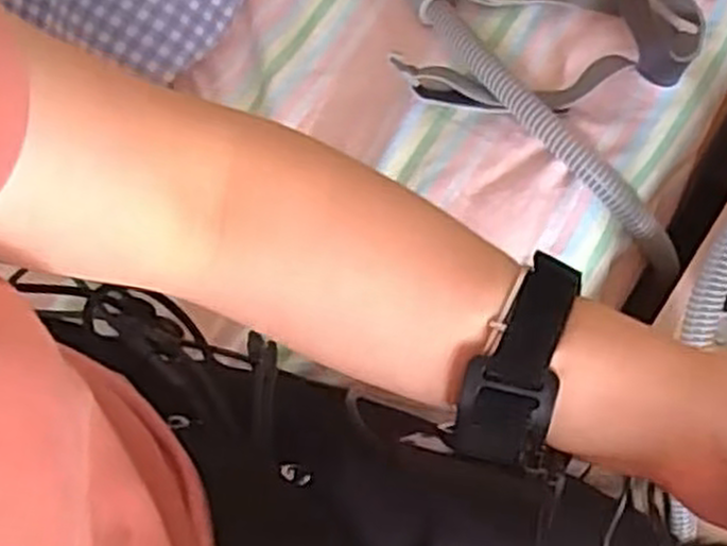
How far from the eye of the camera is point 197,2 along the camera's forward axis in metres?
0.740

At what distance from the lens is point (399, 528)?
0.502 metres

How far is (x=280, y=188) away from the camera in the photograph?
0.335 meters

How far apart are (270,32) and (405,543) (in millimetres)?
468

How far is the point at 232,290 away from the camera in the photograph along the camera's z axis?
1.099ft

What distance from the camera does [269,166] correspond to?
0.337m

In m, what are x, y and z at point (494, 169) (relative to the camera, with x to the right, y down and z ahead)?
(0.105, -0.082, 0.663)

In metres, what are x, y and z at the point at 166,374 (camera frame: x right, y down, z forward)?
(-0.107, 0.057, 0.488)

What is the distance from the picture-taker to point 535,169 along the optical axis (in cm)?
64.9

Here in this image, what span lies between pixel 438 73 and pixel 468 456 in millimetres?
405

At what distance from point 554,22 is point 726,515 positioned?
1.513 feet

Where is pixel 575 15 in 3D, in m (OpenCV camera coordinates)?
(0.173, -0.207, 0.671)

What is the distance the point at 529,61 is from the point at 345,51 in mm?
180

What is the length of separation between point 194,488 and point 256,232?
0.542 feet

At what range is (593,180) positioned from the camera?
25.00 inches

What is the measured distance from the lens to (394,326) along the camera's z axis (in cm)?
32.5

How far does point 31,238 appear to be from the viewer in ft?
0.945

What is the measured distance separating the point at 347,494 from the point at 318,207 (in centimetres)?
22.6
